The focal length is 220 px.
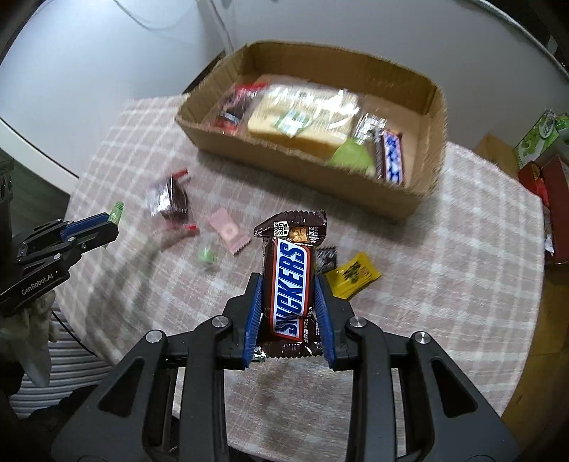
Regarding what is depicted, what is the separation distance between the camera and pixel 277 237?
0.119 meters

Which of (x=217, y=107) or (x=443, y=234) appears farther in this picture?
(x=217, y=107)

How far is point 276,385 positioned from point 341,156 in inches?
8.23

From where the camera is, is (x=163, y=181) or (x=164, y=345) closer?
(x=164, y=345)

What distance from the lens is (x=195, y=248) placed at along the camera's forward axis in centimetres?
21.2

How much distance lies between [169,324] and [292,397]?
14.2 cm

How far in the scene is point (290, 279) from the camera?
0.106 m

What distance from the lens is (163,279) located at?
8.08 inches

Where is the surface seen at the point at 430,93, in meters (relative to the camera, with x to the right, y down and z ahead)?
(0.169, -0.152, 0.179)

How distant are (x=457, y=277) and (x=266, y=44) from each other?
0.363 m

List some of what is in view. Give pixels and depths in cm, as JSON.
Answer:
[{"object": "worktop", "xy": [462, 249], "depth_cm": 16.9}]

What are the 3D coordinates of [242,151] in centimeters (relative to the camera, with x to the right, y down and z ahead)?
(-4.0, -6.9, 19.5)

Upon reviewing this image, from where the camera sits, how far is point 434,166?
0.464 ft

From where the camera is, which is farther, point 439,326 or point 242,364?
point 439,326

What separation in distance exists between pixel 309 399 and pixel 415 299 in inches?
5.22

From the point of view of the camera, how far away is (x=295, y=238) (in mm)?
119

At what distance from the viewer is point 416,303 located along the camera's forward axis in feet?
0.539

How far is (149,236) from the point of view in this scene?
8.88 inches
